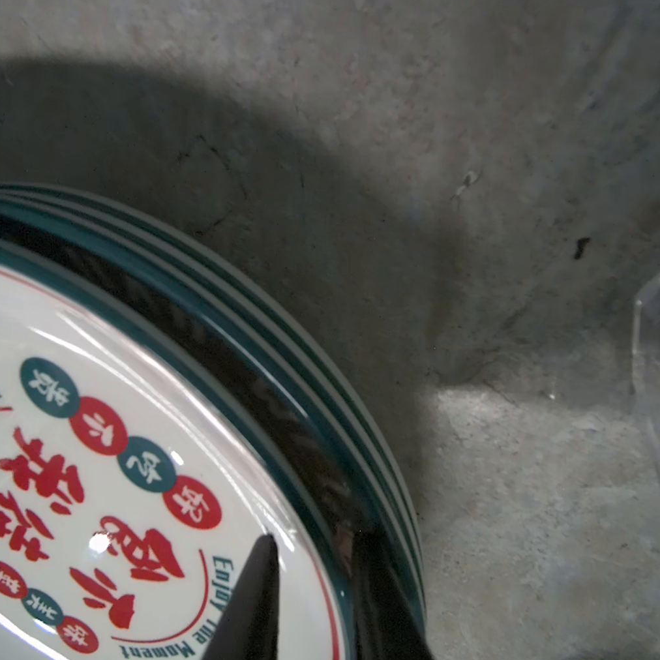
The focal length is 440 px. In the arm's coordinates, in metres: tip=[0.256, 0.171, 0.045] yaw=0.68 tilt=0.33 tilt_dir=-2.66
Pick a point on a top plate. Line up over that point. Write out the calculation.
Top plate: pixel (27, 497)
Where the gripper would land: (308, 558)
Gap right in the image ≈ -0.098 m
Gap up in the image ≈ -0.025 m (measured parallel to the ground, though from here the point appears above the landing spot)
Image right, in the arm's axes = (cos(yaw), sin(yaw)) = (cos(0.68), sin(0.68)) = (0.778, 0.629)
Image up, in the arm's axes = (-sin(yaw), cos(yaw)) = (-0.629, 0.778)
Move = gap right × image right + gap up × image up = -0.098 × (0.778, 0.629) + (-0.025) × (-0.629, 0.778) = (-0.061, -0.081) m
Goal = tip + move = (0.256, 0.171) + (-0.061, -0.081) = (0.195, 0.090) m
Distance to move = √((-0.061)² + (-0.081)²) = 0.101 m
Lined up to begin with (within 0.02 m)? 0.101 ≥ 0.02, so no
